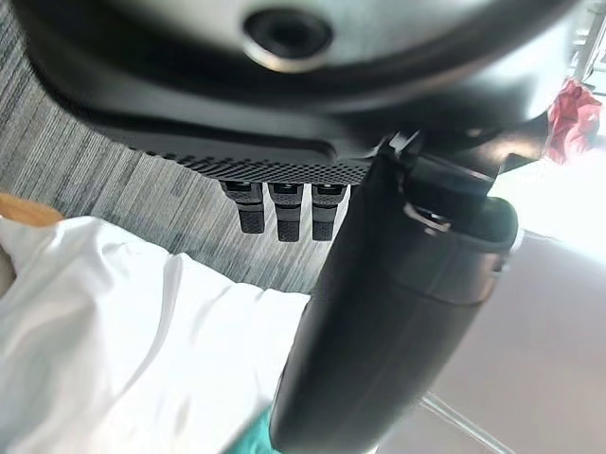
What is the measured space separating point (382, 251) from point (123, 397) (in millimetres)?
255

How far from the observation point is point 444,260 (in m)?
0.055

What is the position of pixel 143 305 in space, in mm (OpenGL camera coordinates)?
(-177, -69, -293)

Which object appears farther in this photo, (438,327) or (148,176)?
(148,176)

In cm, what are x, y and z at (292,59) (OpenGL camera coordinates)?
(-0.4, 3.1, -4.9)

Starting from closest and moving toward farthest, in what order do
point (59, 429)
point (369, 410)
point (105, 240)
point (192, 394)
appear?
point (369, 410)
point (59, 429)
point (192, 394)
point (105, 240)

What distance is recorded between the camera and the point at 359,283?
0.198 ft

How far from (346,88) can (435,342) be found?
5.3 cm

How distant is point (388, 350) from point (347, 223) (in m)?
0.029

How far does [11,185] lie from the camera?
495 mm

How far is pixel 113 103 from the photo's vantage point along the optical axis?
0.053 meters

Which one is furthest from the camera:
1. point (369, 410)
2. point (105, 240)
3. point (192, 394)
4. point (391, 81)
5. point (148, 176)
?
point (148, 176)

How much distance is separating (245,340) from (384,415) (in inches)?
13.47

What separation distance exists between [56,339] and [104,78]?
0.830ft

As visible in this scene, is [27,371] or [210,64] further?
[27,371]

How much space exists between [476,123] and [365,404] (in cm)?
6.4

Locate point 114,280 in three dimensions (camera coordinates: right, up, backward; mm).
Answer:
(-207, -43, -293)

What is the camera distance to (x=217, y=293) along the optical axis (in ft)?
1.386

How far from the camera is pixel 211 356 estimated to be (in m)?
0.314

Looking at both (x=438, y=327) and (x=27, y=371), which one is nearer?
(x=438, y=327)

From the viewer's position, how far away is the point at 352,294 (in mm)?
62

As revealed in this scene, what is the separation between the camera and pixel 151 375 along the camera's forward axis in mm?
244

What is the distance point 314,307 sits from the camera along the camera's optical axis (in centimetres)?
7.3
